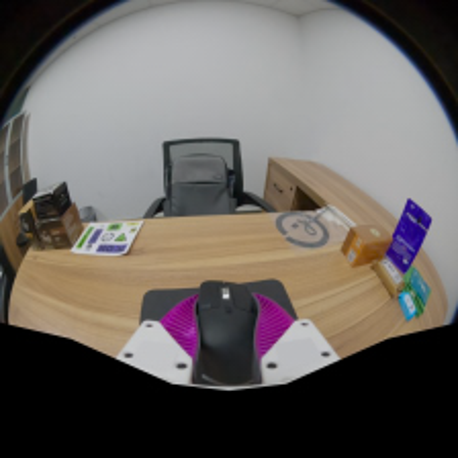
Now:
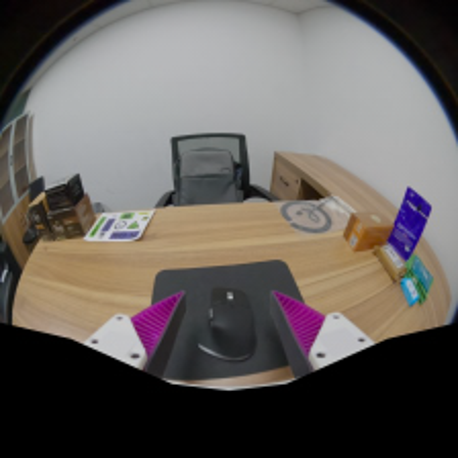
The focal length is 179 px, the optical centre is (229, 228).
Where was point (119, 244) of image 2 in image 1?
[106, 258]
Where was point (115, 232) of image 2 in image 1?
[102, 244]
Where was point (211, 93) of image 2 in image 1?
[206, 96]
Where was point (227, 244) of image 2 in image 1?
[219, 261]
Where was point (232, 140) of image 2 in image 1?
[225, 145]
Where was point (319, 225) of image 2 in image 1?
[316, 239]
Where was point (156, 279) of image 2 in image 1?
[144, 299]
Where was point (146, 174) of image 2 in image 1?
[137, 179]
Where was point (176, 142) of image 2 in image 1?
[168, 146]
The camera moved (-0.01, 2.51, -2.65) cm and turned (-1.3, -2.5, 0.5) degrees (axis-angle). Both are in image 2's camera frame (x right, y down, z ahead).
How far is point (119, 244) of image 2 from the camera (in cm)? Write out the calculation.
Match in image 1: (106, 258)
Lens distortion: too large to triangulate
Depth ≈ 37.2 cm
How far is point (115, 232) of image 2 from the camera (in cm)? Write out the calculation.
Match in image 1: (102, 244)
Lens distortion: too large to triangulate
Depth ≈ 41.0 cm
